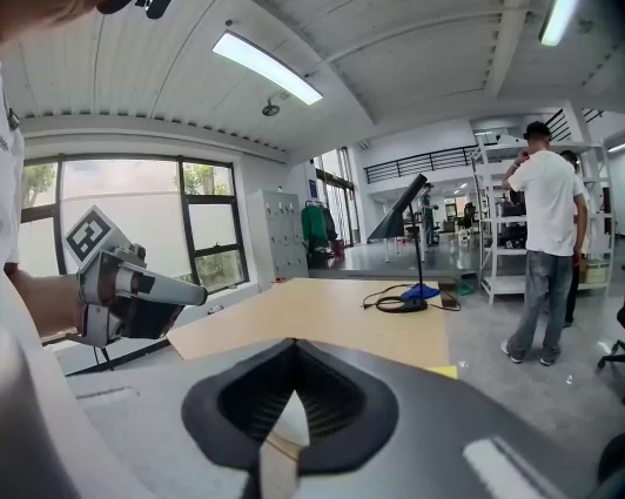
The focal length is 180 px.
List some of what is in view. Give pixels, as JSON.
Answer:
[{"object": "white shirt", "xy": [544, 240]}]

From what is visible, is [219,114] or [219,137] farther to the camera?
[219,137]

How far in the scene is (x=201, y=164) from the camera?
2.302m

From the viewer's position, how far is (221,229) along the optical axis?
2.566 metres

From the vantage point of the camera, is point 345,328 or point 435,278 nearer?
point 345,328

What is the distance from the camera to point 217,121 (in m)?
1.881

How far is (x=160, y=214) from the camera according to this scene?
6.030ft

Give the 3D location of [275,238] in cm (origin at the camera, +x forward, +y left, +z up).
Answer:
(253.3, 52.9, 15.4)

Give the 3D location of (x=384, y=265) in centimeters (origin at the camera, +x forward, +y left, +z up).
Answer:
(308.6, -127.8, -28.6)

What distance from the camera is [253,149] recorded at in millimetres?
2632

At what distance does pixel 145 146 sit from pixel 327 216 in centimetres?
327.4

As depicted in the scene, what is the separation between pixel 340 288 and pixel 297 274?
196.1 cm

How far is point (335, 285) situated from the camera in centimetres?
108.4

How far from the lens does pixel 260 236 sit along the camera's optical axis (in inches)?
99.14

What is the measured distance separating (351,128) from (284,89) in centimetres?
133.2

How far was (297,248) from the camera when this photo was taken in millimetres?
2957

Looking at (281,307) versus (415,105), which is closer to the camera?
(281,307)

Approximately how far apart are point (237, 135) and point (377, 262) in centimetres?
328.2
